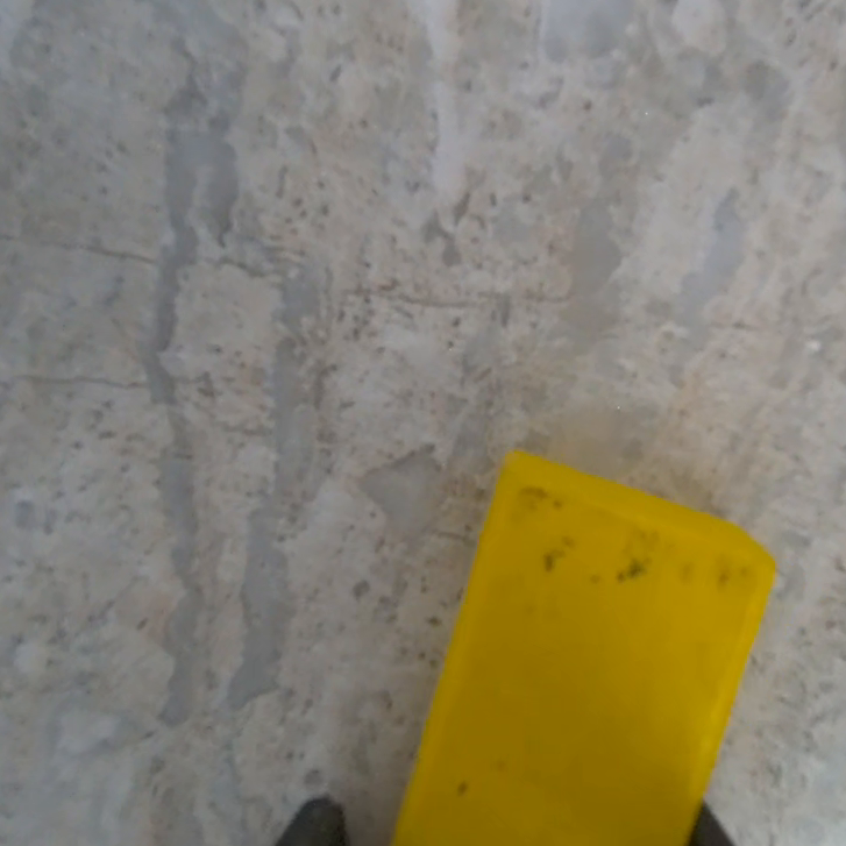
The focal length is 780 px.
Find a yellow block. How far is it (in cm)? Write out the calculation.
Position in the image: (612, 608)
Edges: (418, 757), (688, 838)
Size in pixels = √((688 − 418)² + (838 − 757)²) = 282 px
Actual size ≈ 2.9 cm
Depth = focal length × actual size / size in pixels = 780 × 2.9 / 282 = 8.0 cm
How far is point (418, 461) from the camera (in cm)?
9.3
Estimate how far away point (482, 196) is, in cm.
9.0
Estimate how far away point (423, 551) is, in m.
0.094
